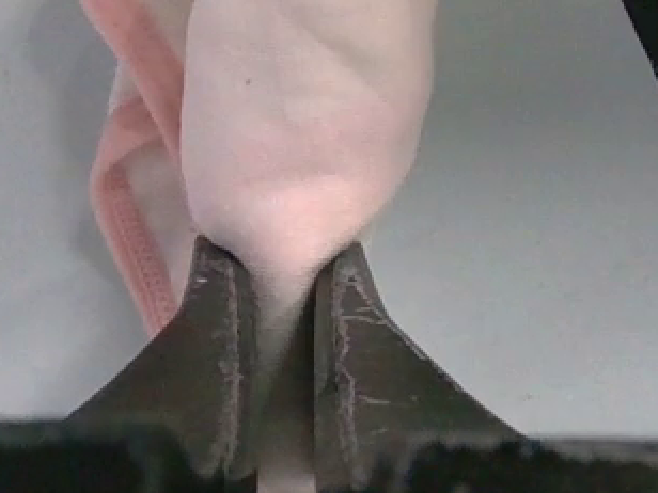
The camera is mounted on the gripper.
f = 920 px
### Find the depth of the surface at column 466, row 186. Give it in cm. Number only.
16.6

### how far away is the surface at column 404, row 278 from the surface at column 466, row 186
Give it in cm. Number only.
2.0

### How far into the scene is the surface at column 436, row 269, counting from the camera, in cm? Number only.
16.8

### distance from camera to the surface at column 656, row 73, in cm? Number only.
17.0

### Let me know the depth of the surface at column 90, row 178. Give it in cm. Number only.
16.9

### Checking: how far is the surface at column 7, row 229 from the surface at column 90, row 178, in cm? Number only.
1.9

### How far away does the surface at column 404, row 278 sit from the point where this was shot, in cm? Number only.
16.9

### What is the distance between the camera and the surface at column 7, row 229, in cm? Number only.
17.1

